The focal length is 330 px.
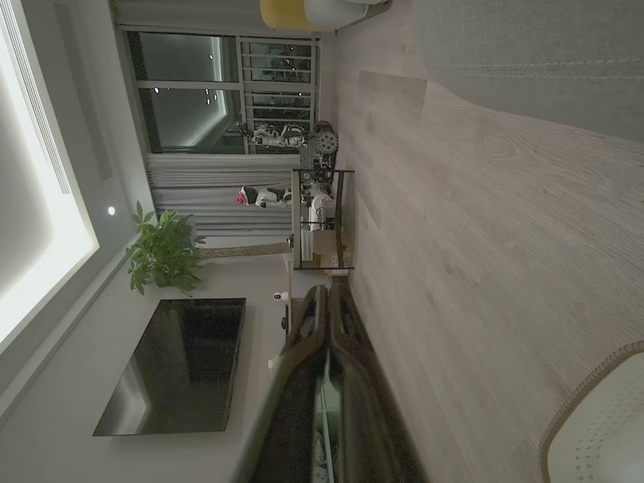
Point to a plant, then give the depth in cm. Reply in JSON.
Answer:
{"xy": [162, 251], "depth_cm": 334.1}

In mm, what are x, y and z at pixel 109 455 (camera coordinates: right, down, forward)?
(-1196, 1206, 1861)

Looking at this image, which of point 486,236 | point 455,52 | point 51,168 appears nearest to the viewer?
point 455,52

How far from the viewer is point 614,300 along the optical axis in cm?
50.7

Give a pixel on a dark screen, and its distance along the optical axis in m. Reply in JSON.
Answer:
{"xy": [179, 365], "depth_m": 2.329}

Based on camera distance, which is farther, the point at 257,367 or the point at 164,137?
the point at 164,137

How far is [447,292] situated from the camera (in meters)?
1.08

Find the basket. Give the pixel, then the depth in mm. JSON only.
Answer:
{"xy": [608, 382], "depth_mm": 376}

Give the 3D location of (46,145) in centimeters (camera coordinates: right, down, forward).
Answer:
(-255.4, -89.3, 307.2)

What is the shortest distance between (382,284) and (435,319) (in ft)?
2.31

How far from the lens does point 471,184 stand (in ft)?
3.01

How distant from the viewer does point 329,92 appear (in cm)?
366.8

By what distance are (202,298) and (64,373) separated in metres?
1.10

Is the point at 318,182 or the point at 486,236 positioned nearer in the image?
the point at 486,236

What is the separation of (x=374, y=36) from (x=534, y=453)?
77.60 inches

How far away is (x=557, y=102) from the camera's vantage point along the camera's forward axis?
286mm

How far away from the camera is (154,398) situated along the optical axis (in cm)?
210.5

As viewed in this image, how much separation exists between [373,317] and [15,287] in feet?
9.64

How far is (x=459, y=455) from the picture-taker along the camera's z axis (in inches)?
40.73

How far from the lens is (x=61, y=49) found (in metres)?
3.22
